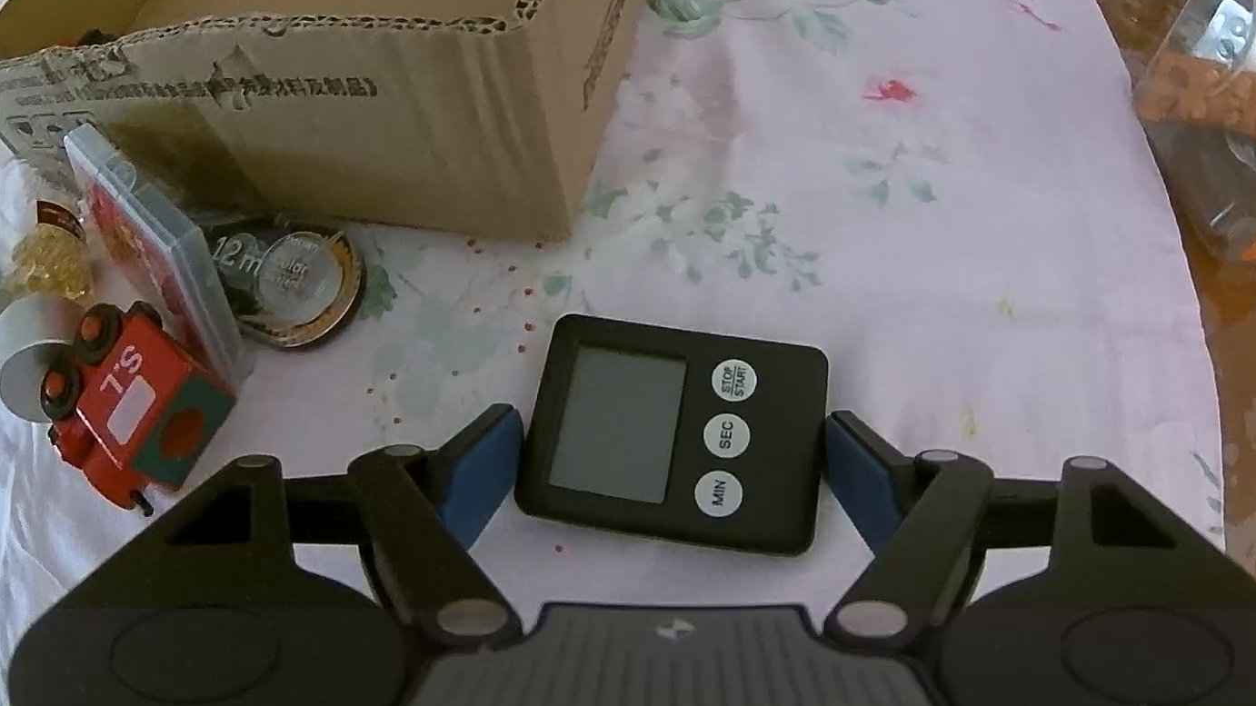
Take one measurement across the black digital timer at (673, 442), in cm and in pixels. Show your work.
Real span ~ 4.5 cm
Edges: (661, 537), (689, 331)
Span in pixels = sqrt((689 - 661)**2 + (537 - 331)**2) = 208 px
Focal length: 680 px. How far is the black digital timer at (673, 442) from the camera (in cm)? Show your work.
Depth = focal length * real span / span in pixels = 680 * 4.5 / 208 = 14.7 cm
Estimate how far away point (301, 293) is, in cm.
16.8
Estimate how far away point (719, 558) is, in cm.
14.6
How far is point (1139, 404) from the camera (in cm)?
16.4
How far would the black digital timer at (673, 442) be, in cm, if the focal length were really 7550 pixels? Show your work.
Depth = focal length * real span / span in pixels = 7550 * 4.5 / 208 = 163.3 cm
